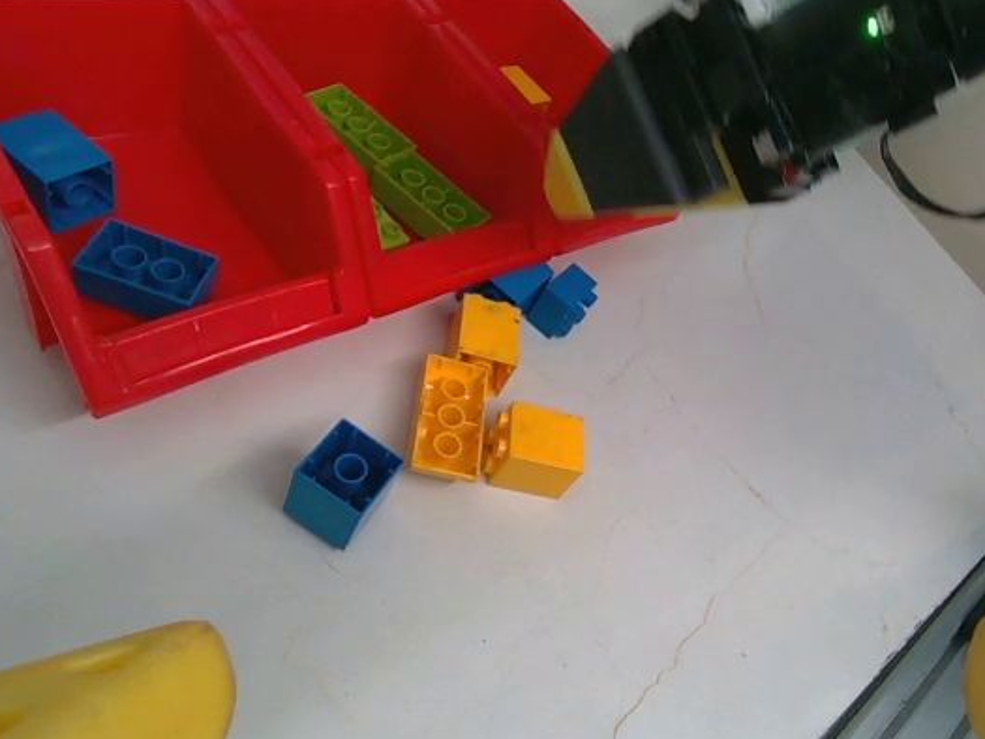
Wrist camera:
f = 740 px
To set a cup down right next to the blue lego located at (68, 177), which side of the image should it go on, right or left?
A: right B: left
=> B
Are both of these false from the camera's view: 'the blue square brick located at (136, 271) is left of the gripper' and 'the gripper is right of the blue square brick located at (136, 271)'?
A: no B: yes
=> A
